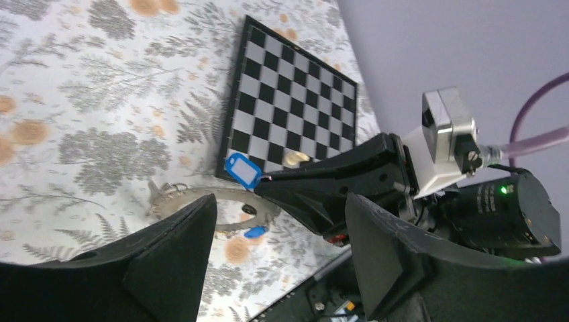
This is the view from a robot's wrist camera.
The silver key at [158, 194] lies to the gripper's left.
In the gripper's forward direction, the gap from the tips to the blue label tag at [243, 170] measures 8.7 centimeters.
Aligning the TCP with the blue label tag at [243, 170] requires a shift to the left.
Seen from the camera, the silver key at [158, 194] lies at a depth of 40.2 centimeters.
